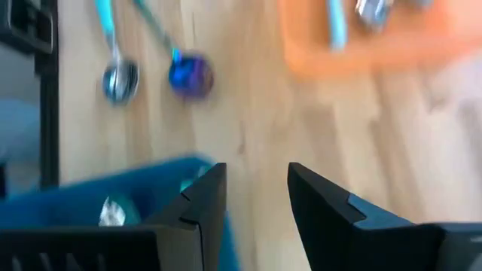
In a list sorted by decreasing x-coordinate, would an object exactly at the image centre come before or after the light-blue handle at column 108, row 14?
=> Before.
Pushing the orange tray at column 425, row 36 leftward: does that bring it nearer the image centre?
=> Yes.
